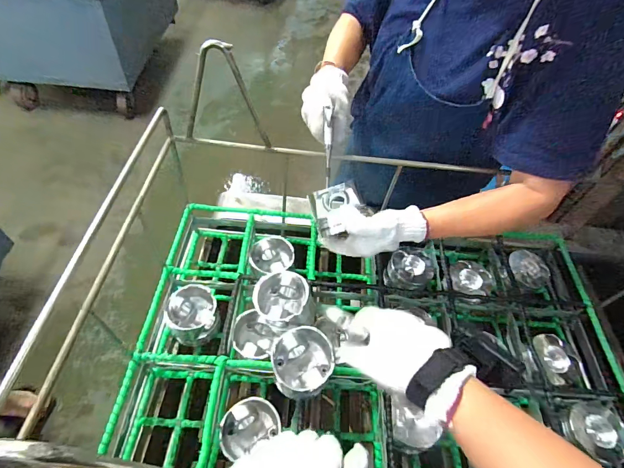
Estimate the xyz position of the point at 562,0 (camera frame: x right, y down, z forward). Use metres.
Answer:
(0.316, -0.294, 0.452)

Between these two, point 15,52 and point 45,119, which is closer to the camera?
point 15,52

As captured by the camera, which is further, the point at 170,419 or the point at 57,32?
the point at 57,32

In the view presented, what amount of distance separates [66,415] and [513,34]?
1.602 metres

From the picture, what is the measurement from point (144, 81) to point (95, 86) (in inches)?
10.31

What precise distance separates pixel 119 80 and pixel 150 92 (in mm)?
258

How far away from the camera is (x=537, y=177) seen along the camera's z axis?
53.2 centimetres

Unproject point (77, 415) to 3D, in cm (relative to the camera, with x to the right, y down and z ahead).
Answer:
(-81.1, 62.6, 124.0)

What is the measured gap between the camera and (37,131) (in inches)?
82.99

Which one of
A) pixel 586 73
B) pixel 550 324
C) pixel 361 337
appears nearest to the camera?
pixel 361 337

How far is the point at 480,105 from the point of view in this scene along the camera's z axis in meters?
0.567

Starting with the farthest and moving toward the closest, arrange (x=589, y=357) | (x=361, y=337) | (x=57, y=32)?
(x=57, y=32) → (x=589, y=357) → (x=361, y=337)

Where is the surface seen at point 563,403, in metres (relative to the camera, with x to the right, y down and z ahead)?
(0.414, 0.278, 0.591)

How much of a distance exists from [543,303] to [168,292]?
29.07 inches

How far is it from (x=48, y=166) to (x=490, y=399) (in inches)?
103.04

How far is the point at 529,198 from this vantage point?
0.534 meters

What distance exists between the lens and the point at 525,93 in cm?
51.4

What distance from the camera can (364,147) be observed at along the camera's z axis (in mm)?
787

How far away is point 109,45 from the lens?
1.764 metres

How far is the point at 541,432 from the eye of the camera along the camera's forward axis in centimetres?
30.2

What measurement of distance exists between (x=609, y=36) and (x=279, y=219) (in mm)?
613

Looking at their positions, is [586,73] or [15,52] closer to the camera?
[586,73]

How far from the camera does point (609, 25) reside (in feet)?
1.385
